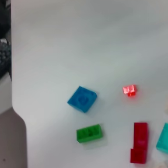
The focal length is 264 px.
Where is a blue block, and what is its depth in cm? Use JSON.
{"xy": [82, 98], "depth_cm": 37.1}
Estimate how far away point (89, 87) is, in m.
0.391
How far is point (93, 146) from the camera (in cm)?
33.2
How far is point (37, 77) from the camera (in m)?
0.450
